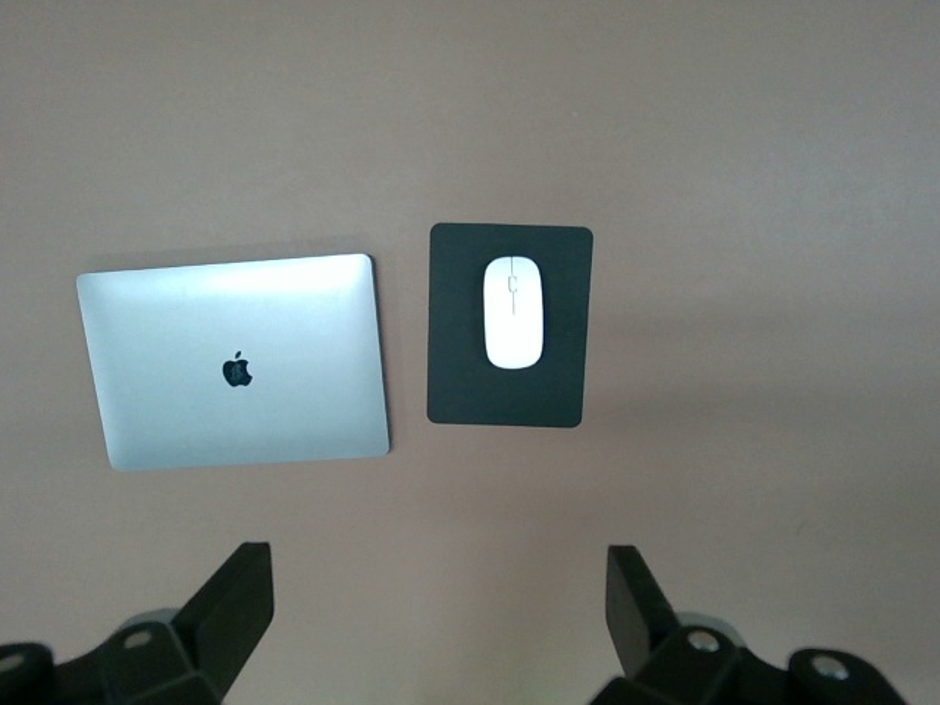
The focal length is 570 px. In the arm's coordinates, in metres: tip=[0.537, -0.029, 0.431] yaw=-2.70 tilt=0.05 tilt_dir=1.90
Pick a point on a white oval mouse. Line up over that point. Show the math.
White oval mouse: pixel (513, 312)
Where the gripper would land: (467, 363)
Offset right in the image ≈ 0.048 m
Offset up in the image ≈ 0.054 m
Image right, in the arm's axes = (cos(yaw), sin(yaw)) = (cos(-2.70), sin(-2.70)) = (-0.904, -0.427)
Image up, in the arm's axes = (-sin(yaw), cos(yaw)) = (0.427, -0.904)
Move = offset right × image right + offset up × image up = 0.048 × (-0.904, -0.427) + 0.054 × (0.427, -0.904) = (-0.020, -0.069) m
Goal = tip + move = (0.537, -0.029) + (-0.020, -0.069) = (0.517, -0.098) m
Length of the move = √((-0.020)² + (-0.069)²) = 0.072 m
Lined up before the move (within 0.02 m)? 0.072 ≥ 0.02, so no
